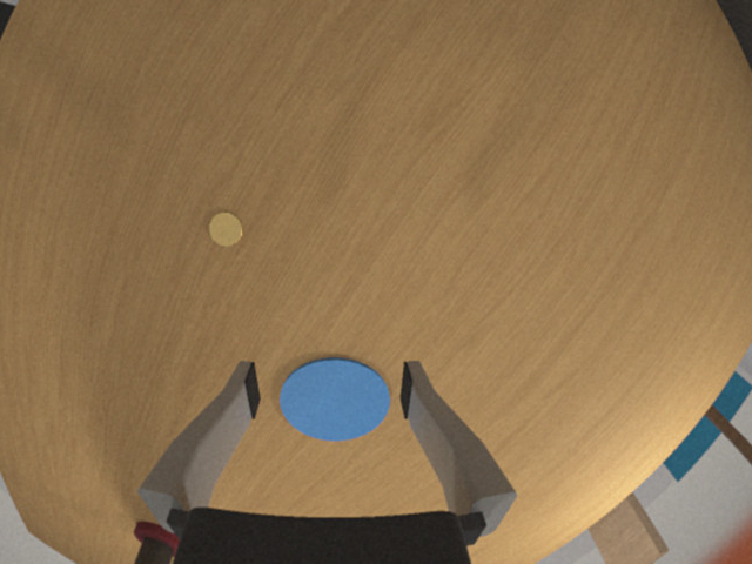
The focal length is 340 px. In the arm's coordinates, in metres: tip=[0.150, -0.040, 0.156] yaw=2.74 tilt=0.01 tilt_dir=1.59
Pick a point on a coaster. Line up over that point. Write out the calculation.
Coaster: pixel (335, 398)
Where the gripper would land: (331, 306)
Gap right in the picture ≈ 0.002 m
Gap up in the picture ≈ -0.079 m
Picture right, in the arm's axes = (cos(yaw), sin(yaw)) = (cos(2.74), sin(2.74)) = (-0.920, 0.391)
Picture up, in the arm's axes = (-sin(yaw), cos(yaw)) = (-0.391, -0.920)
Move = gap right · picture right + gap up · picture up = 0.002 · (-0.920, 0.391) + (-0.079) · (-0.391, -0.920) = (0.029, 0.073) m
Goal = tip + move = (0.150, -0.040) + (0.029, 0.073) = (0.179, 0.033) m
Distance to move = √(0.029² + 0.073²) = 0.079 m
Lined up before moving (within 0.02 m)? 0.079 ≥ 0.02, so no
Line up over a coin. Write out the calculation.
Coin: pixel (226, 228)
Where the gripper would land: (331, 306)
Gap right in the picture ≈ -0.068 m
Gap up in the picture ≈ 0.056 m
Picture right, in the arm's axes = (cos(yaw), sin(yaw)) = (cos(2.74), sin(2.74)) = (-0.920, 0.391)
Picture up, in the arm's axes = (-sin(yaw), cos(yaw)) = (-0.391, -0.920)
Move = gap right · picture right + gap up · picture up = -0.068 · (-0.920, 0.391) + 0.056 · (-0.391, -0.920) = (0.041, -0.078) m
Goal = tip + move = (0.150, -0.040) + (0.041, -0.078) = (0.191, -0.118) m
Distance to move = √(0.041² + (-0.078)²) = 0.088 m
Lined up before moving (within 0.02 m)? 0.088 ≥ 0.02, so no
